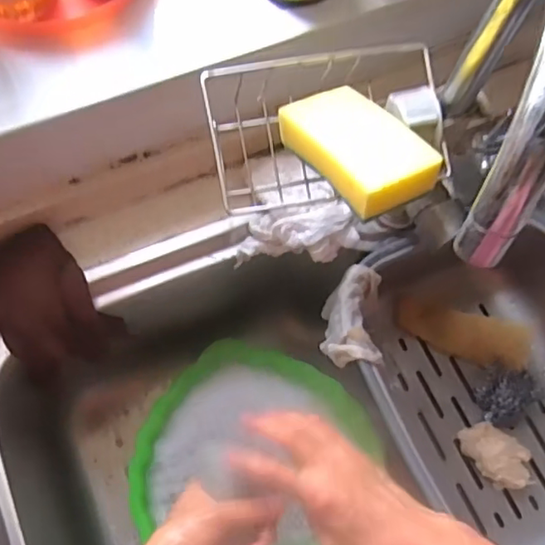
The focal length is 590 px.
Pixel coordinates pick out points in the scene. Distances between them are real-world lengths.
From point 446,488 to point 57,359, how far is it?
398 mm

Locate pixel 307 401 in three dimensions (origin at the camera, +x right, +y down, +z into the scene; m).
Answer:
(0.036, 0.147, 0.652)

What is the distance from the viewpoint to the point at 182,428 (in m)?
0.65

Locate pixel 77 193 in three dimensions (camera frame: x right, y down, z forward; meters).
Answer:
(-0.178, -0.068, 0.529)

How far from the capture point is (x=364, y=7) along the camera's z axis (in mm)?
515

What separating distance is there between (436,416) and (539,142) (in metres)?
0.41

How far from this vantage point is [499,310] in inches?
25.96

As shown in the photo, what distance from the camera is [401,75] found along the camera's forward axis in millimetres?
488

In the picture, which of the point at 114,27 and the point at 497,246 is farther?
the point at 114,27

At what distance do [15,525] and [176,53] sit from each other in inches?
15.90

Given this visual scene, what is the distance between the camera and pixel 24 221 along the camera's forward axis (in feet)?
1.72

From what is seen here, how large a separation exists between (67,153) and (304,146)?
0.21 metres

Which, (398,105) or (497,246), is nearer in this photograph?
(497,246)

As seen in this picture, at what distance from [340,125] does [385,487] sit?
0.876 feet

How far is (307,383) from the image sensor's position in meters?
0.65

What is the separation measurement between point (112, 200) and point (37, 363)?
16.5cm

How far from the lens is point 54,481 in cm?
54.7

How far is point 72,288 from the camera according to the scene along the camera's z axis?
0.51 m

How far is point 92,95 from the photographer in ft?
1.61

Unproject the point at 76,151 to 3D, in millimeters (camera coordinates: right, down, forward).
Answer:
(-172, -102, 513)
